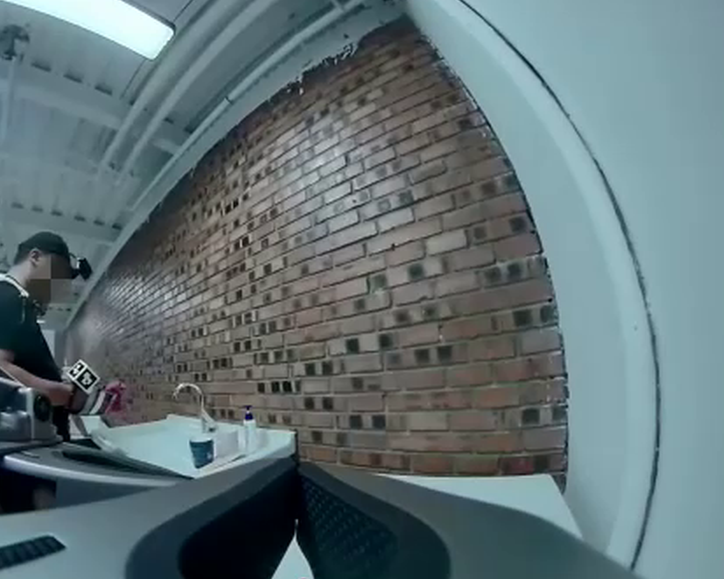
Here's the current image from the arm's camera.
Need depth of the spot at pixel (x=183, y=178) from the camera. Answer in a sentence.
From where the picture was taken, the spot at pixel (x=183, y=178) is about 5.1ft away.
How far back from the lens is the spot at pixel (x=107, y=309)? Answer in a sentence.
The distance between the lens and the spot at pixel (x=107, y=309) is 6.9ft.
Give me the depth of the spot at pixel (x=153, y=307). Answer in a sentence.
By my estimate, the spot at pixel (x=153, y=307) is 4.9ft from the camera.
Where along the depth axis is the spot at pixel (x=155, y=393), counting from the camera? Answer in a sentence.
The spot at pixel (x=155, y=393) is at a depth of 4.5ft.
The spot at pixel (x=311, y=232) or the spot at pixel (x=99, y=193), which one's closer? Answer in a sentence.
Of the spot at pixel (x=99, y=193) and the spot at pixel (x=311, y=232), the lower depth value goes to the spot at pixel (x=311, y=232).
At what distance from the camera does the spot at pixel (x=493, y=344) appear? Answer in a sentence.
In this image, the depth of the spot at pixel (x=493, y=344) is roughly 2.2ft.
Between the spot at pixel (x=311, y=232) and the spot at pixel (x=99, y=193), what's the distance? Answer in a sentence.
The distance separating the spot at pixel (x=311, y=232) and the spot at pixel (x=99, y=193) is roughly 8.5ft.
